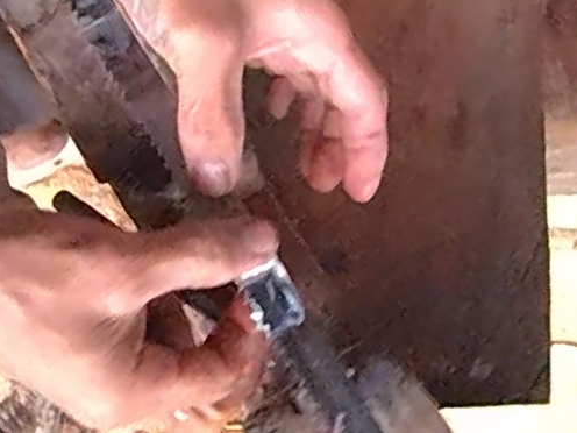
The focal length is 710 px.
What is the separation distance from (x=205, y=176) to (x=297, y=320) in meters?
0.068

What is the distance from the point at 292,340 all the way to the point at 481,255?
201 mm

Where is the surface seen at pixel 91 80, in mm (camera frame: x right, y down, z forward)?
(-87, -60, 310)

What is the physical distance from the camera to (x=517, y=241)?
0.435 m

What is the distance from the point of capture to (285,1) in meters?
0.265

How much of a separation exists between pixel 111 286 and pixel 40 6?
6.04 inches

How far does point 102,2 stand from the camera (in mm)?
320

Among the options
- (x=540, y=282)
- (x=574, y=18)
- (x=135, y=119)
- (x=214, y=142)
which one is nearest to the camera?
(x=214, y=142)

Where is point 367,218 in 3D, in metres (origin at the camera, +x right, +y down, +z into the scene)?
(0.050, 0.001, 0.449)

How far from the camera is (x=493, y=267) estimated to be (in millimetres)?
435

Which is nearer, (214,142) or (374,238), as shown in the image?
(214,142)

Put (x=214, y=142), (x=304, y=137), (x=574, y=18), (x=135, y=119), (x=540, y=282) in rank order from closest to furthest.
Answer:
1. (x=214, y=142)
2. (x=135, y=119)
3. (x=304, y=137)
4. (x=540, y=282)
5. (x=574, y=18)

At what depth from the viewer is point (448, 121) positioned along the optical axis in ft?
1.501

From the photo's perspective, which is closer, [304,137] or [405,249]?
[304,137]

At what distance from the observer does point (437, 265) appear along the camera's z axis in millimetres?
440

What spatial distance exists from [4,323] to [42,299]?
0.016 meters

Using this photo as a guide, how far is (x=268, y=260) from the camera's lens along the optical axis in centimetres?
28.0

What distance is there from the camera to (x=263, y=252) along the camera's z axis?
27.9cm

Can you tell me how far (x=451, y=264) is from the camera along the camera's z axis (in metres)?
0.440

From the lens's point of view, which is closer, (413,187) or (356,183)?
(356,183)

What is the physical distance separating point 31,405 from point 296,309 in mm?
1115

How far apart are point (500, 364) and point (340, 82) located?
216mm

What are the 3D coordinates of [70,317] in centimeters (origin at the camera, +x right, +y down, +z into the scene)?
(-7.5, 3.5, 24.2)
